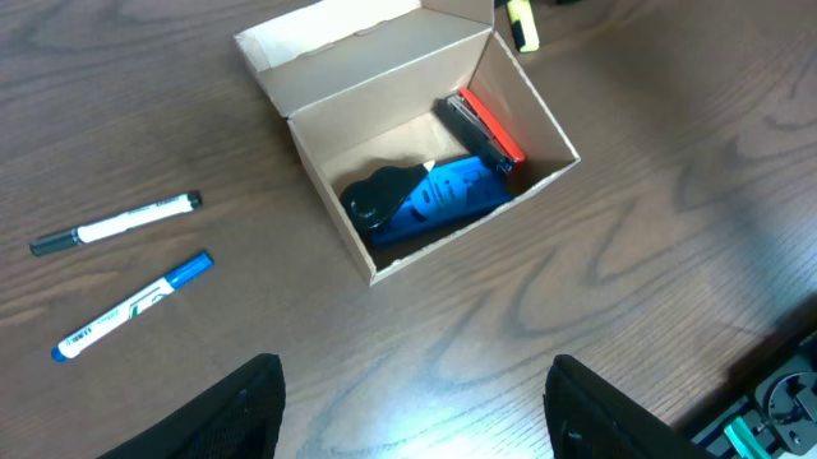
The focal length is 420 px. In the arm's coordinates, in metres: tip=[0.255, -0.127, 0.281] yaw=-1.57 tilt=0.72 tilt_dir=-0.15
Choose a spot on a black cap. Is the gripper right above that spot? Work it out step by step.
Black cap: at (64, 240)
Spot straight below the gripper: (367, 348)
Offset right in the image ≈ -0.263 m
Offset up in the image ≈ 0.086 m
Image right, in the arm's axes = (cos(yaw), sin(yaw)) = (cos(-1.57), sin(-1.57)) = (0.001, -1.000)
Image up, in the arm's axes = (-sin(yaw), cos(yaw)) = (1.000, 0.001)
Move = offset right · image right + offset up · image up = -0.263 · (0.001, -1.000) + 0.086 · (1.000, 0.001) = (0.086, 0.263) m
Target = tip + move = (0.255, -0.127) + (0.086, 0.263) = (0.341, 0.136) m
Length of the move = √(0.086² + 0.263²) = 0.277 m
Lined up (within 0.02 m)? 0.277 ≥ 0.02, so no
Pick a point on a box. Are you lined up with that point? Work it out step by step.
Box: at (355, 61)
Spot straight below the gripper: (367, 348)
Offset right in the image ≈ -0.022 m
Offset up in the image ≈ 0.243 m
Image right, in the arm's axes = (cos(yaw), sin(yaw)) = (cos(-1.57), sin(-1.57)) = (0.001, -1.000)
Image up, in the arm's axes = (-sin(yaw), cos(yaw)) = (1.000, 0.001)
Move = offset right · image right + offset up · image up = -0.022 · (0.001, -1.000) + 0.243 · (1.000, 0.001) = (0.243, 0.022) m
Target = tip + move = (0.255, -0.127) + (0.243, 0.022) = (0.498, -0.105) m
Length of the move = √(0.243² + 0.022²) = 0.244 m
Lined up (within 0.02 m)? 0.244 ≥ 0.02, so no
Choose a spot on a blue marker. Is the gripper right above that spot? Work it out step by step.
Blue marker: at (183, 274)
Spot straight below the gripper: (367, 348)
Offset right in the image ≈ -0.162 m
Offset up in the image ≈ 0.060 m
Image right, in the arm's axes = (cos(yaw), sin(yaw)) = (cos(-1.57), sin(-1.57)) = (0.001, -1.000)
Image up, in the arm's axes = (-sin(yaw), cos(yaw)) = (1.000, 0.001)
Move = offset right · image right + offset up · image up = -0.162 · (0.001, -1.000) + 0.060 · (1.000, 0.001) = (0.060, 0.162) m
Target = tip + move = (0.255, -0.127) + (0.060, 0.162) = (0.315, 0.035) m
Length of the move = √(0.060² + 0.162²) = 0.173 m
Lined up (within 0.02 m)? 0.173 ≥ 0.02, so no
